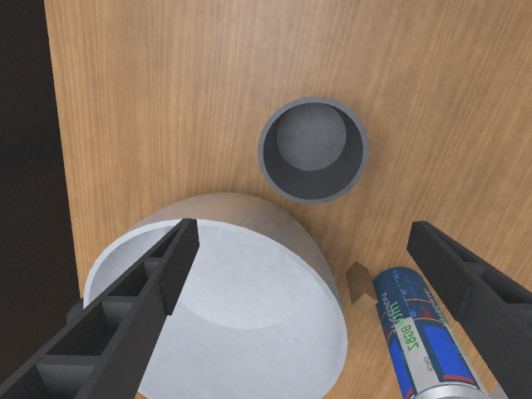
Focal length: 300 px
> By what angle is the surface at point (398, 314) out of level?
around 90 degrees
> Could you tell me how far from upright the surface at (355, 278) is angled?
around 0 degrees
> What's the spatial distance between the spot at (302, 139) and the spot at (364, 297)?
around 150 millimeters
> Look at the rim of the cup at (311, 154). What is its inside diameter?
around 69 millimeters
